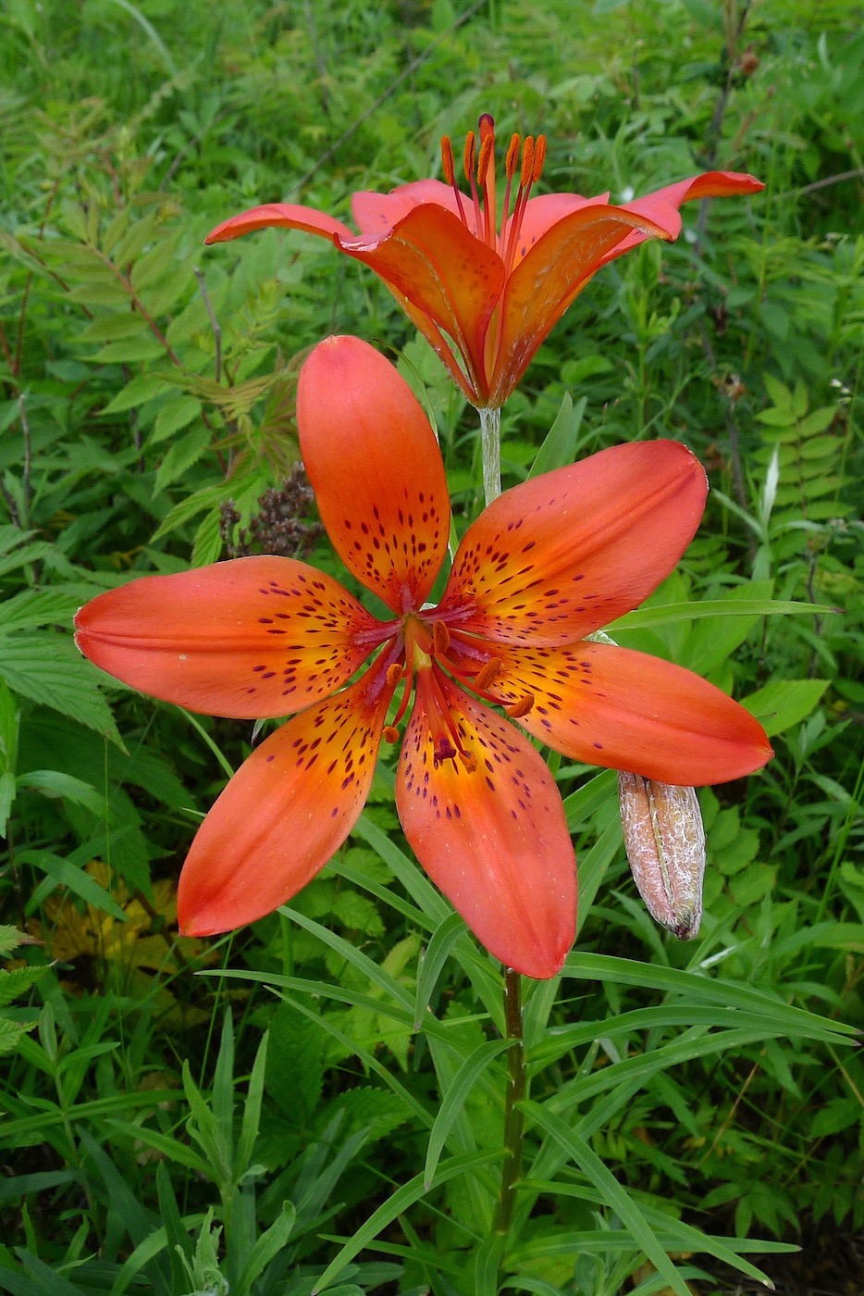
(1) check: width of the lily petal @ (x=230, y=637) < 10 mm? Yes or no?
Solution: No
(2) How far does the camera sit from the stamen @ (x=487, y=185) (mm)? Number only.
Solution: 272
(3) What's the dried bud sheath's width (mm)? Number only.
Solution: 12
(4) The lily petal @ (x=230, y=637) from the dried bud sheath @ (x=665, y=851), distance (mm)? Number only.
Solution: 75
